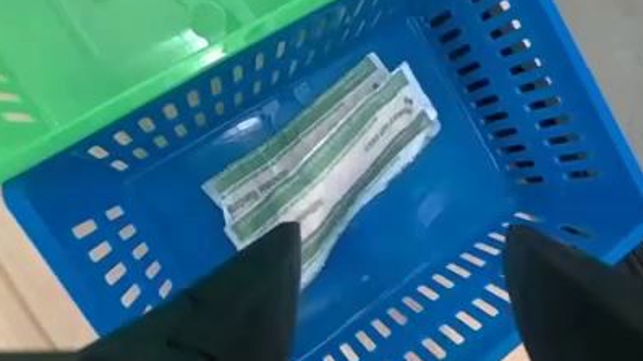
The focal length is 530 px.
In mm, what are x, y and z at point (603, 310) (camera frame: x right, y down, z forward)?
(38, 18, 69)

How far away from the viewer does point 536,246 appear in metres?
0.091

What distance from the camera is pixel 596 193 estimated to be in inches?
6.64

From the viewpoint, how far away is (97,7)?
176mm

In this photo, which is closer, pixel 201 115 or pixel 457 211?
pixel 201 115

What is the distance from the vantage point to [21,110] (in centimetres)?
16.4

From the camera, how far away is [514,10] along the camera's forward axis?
0.515 ft

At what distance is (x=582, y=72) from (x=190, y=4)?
0.425ft

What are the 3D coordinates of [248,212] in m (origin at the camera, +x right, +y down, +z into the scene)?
(-0.025, 0.011, 0.186)

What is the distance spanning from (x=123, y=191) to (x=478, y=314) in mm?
120

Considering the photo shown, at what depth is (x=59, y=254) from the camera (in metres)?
0.124

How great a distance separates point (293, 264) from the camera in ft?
0.316

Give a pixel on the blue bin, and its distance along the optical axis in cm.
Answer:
(548,169), 18.2 cm

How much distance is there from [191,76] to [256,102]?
0.188 ft

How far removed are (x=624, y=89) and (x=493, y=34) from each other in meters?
1.247

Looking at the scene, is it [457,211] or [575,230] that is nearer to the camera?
[575,230]

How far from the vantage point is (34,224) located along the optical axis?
0.404 feet

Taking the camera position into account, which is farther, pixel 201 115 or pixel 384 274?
pixel 384 274
